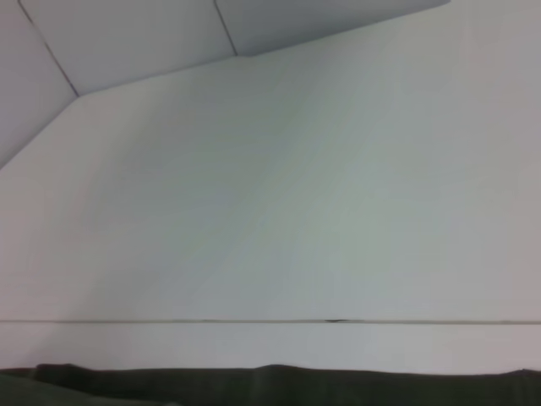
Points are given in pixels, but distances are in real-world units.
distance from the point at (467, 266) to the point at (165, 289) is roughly 271 millimeters
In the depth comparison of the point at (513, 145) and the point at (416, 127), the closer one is the point at (513, 145).
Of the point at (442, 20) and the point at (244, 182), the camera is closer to the point at (244, 182).
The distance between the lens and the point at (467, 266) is 382 millimeters.
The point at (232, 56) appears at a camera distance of 941 millimeters.
